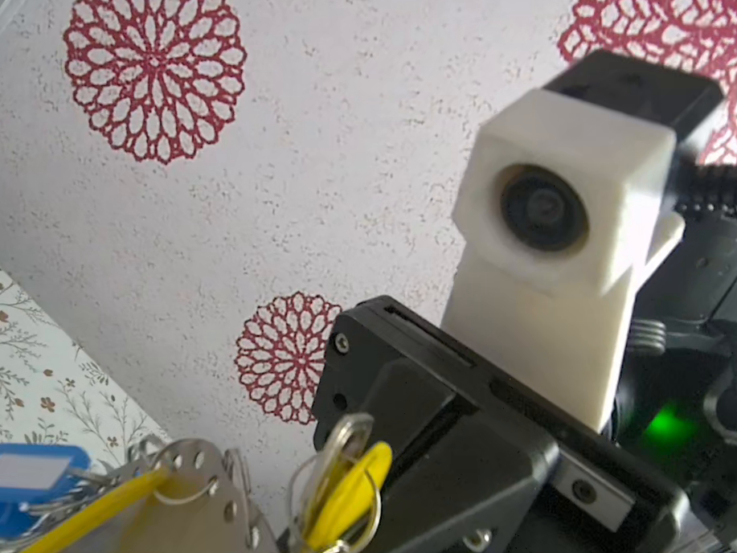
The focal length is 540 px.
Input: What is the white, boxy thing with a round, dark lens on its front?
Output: It looks like a camera in a white housing.
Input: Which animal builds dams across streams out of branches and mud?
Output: Beavers build dams out of branches and mud.
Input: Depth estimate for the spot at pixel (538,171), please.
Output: around 116 mm
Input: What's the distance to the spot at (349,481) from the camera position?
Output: around 107 mm
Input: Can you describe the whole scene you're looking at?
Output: A black robotic device with a white camera mount fills the right side of the view, and a green light glows on it. Behind it is a pale, textured surface decorated with red, lacy flower-like circles. Along the bottom edge are metal rings with yellow and blue items attached, next to a metal piece with holes in it.
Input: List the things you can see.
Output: White camera, black robotic parts, green light, metal rings, blue tag, yellow items, perforated metal piece, red circular patterns, floral-patterned surface
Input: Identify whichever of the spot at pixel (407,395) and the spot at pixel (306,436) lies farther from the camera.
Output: the spot at pixel (306,436)
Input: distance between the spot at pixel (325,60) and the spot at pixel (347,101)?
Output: around 47 mm
